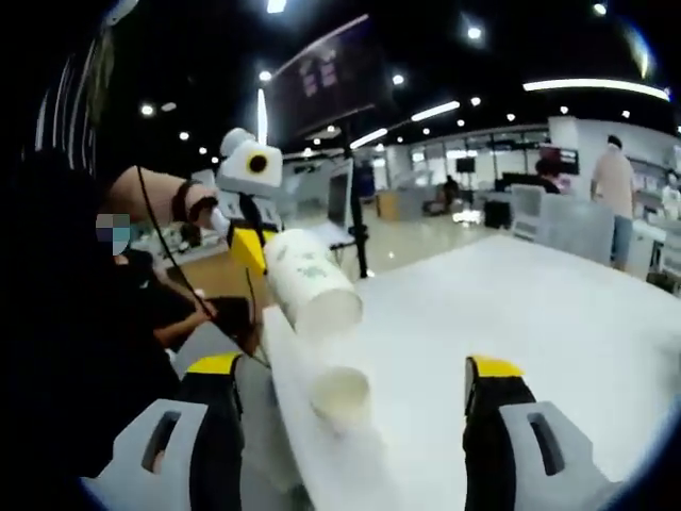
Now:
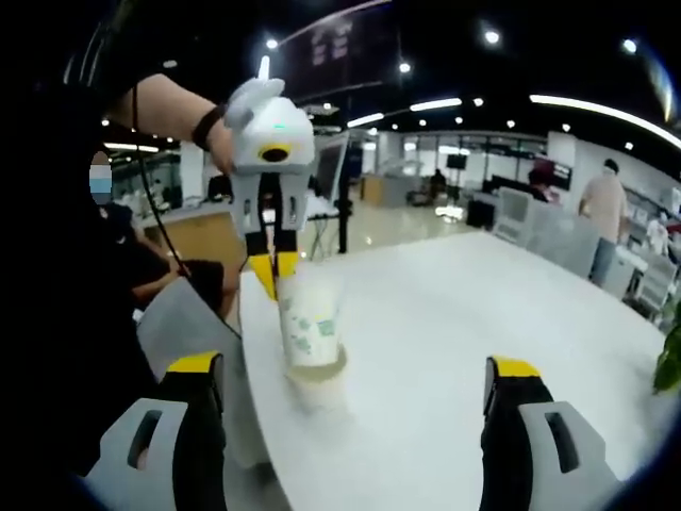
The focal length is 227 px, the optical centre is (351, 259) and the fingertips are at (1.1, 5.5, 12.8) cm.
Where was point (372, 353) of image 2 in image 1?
[397, 373]
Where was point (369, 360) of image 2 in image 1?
[394, 378]
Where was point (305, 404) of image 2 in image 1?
[334, 425]
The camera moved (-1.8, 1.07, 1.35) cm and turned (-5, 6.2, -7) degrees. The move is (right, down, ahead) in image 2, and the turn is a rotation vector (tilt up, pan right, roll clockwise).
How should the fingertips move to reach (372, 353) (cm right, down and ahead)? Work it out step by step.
In image 1: (397, 373)
Lens distortion: too large to triangulate
Depth ≈ 36.3 cm
Right of the camera ≈ 3.7 cm
Down from the camera ≈ 16.2 cm
Offset = (right, down, depth) - fingertips = (3.7, 16.2, 36.3) - (1.1, 5.5, 12.8) = (2.6, 10.7, 23.5) cm
Between the fingers? no
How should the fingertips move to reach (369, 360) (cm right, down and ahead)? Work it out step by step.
In image 1: (394, 378)
Lens distortion: too large to triangulate
Depth ≈ 35.0 cm
Right of the camera ≈ 3.1 cm
Down from the camera ≈ 16.8 cm
Offset = (right, down, depth) - fingertips = (3.1, 16.8, 35.0) - (1.1, 5.5, 12.8) = (2.0, 11.3, 22.2) cm
Between the fingers? no
